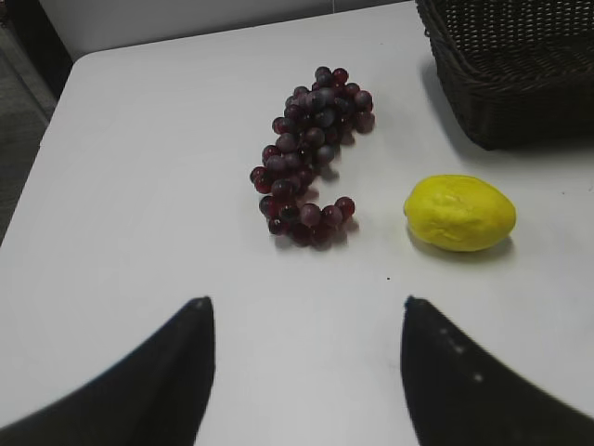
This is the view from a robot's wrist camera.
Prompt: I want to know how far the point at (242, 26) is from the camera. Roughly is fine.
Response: 73 cm.

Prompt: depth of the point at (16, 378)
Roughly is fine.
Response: 36 cm.

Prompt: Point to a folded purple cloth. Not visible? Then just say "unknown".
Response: unknown

